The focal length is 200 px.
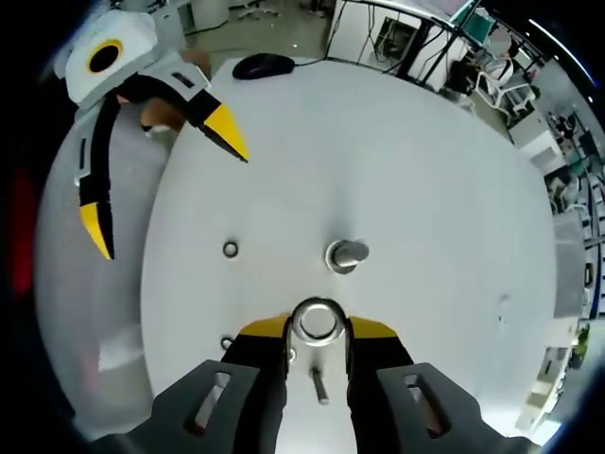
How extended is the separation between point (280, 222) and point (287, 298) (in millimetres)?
83

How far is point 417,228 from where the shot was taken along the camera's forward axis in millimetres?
236

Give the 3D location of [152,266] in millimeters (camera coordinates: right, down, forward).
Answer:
(-199, 45, 195)

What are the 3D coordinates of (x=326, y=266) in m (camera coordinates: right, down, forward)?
(0.019, 0.039, 0.215)

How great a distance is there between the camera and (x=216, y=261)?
8.07 inches

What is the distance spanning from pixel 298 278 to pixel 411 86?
0.44m

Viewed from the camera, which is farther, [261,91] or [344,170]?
[261,91]

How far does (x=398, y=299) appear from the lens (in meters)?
0.21

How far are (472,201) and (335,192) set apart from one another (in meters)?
0.25

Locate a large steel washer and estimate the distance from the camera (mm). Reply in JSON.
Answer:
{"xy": [317, 321], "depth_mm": 201}

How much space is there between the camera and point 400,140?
0.867 ft

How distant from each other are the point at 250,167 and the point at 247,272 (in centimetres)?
12.5

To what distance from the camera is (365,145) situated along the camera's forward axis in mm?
254

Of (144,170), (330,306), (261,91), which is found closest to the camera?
(330,306)

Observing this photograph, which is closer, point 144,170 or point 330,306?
point 330,306

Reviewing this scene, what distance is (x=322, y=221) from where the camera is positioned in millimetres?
225

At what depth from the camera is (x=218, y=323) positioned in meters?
0.19

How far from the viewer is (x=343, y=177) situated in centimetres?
24.0
